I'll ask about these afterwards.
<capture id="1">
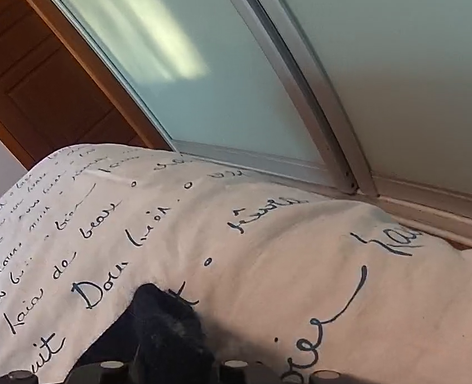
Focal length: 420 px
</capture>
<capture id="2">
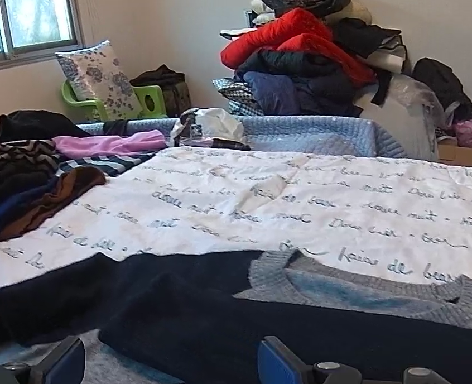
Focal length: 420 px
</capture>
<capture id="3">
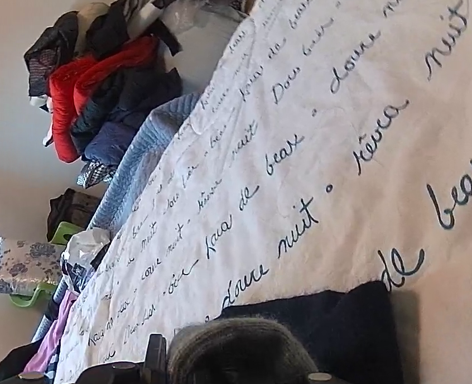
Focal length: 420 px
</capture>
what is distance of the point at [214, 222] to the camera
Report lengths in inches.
13.1
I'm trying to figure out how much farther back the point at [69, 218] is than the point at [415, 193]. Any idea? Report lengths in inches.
97.0
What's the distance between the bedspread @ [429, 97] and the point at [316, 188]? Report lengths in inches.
3.1
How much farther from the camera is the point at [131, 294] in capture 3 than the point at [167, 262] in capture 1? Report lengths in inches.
10.0
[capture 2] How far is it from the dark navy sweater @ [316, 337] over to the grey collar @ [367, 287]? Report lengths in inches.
2.6
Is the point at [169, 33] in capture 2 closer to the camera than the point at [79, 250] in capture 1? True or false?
False
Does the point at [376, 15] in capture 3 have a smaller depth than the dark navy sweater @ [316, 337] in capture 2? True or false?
True
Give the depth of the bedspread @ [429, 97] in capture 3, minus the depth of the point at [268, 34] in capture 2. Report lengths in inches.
-65.8
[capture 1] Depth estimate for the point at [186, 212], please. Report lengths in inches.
8.7
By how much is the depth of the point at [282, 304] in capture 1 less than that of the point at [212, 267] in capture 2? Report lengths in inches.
9.1
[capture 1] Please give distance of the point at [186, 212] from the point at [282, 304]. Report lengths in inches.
3.6
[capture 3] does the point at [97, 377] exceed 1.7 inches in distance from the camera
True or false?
True
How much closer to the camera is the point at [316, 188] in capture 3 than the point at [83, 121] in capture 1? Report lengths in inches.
83.2
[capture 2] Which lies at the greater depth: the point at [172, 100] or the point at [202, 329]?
point at [172, 100]
